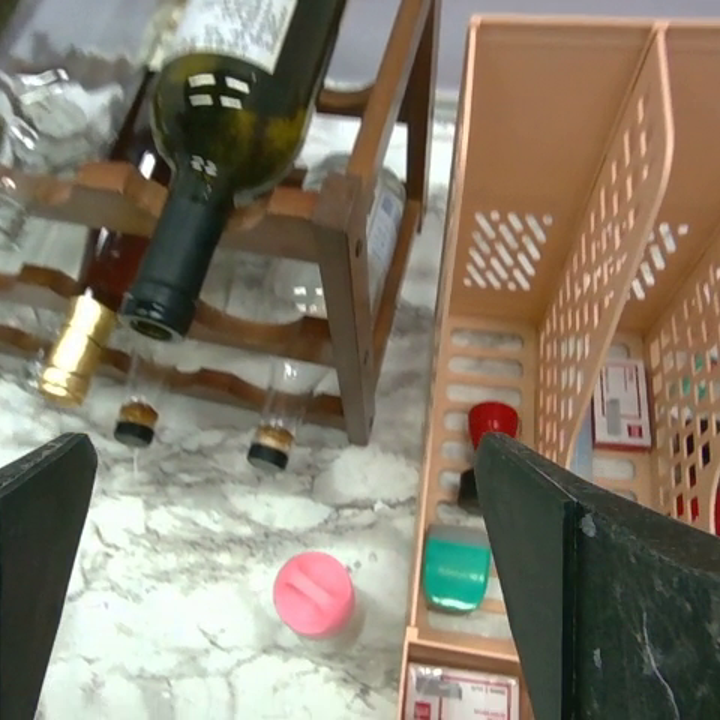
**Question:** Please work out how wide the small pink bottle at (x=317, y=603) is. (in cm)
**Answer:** 4.1 cm.

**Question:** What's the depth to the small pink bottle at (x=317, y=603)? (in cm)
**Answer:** 32.7 cm.

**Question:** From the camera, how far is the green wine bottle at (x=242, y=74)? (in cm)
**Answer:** 27.4 cm.

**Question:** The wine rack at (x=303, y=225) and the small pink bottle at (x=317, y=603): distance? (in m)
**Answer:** 0.186 m.

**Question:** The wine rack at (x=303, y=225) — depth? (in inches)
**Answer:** 11.0 in.

